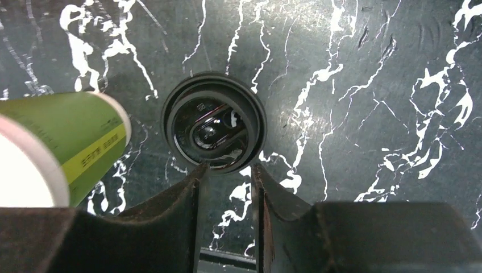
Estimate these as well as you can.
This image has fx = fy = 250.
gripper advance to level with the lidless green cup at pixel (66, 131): 1.0 cm
